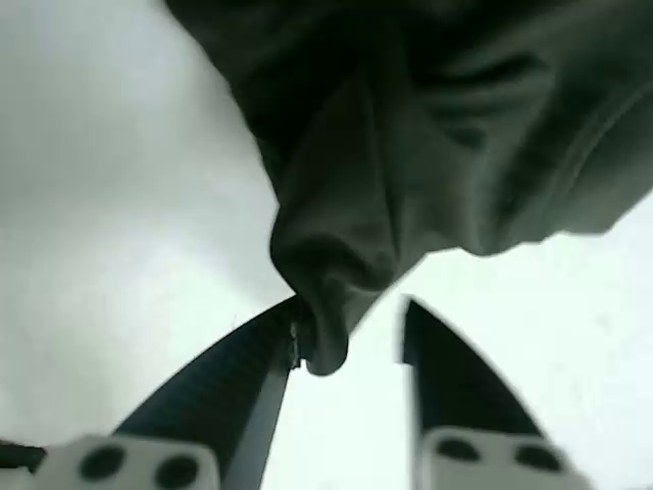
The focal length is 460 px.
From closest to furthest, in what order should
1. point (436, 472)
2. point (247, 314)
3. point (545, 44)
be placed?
point (436, 472) < point (545, 44) < point (247, 314)

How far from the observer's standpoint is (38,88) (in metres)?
0.14

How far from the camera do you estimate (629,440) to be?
0.698ft

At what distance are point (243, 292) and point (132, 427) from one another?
0.301 feet

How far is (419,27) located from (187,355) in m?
0.14

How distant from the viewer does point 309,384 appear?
0.19m

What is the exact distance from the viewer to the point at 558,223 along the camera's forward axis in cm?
15.7

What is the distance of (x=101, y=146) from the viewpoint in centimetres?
15.1

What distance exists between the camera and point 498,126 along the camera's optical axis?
144 millimetres

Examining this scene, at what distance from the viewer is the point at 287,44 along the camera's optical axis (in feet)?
0.43

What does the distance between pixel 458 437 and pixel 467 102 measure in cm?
9.8

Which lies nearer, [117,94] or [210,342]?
[117,94]

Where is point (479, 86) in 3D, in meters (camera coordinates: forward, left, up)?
(0.138, -0.047, 0.045)

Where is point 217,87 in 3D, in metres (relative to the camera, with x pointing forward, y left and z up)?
(0.145, 0.032, 0.047)

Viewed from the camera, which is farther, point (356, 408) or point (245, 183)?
point (356, 408)

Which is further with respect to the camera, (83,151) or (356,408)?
(356,408)

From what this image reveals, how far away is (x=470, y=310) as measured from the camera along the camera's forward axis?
18.2 cm

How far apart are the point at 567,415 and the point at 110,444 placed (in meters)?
0.20

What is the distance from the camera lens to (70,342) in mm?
177

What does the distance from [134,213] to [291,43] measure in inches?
3.08

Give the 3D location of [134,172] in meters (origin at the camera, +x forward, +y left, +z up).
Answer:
(0.154, 0.062, 0.022)

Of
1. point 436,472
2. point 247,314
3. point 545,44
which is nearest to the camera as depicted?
point 436,472

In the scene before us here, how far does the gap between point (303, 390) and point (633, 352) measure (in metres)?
0.14
